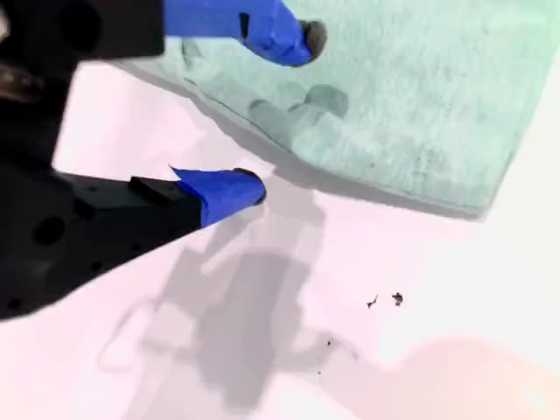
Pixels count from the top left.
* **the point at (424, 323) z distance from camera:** 7.4 centimetres
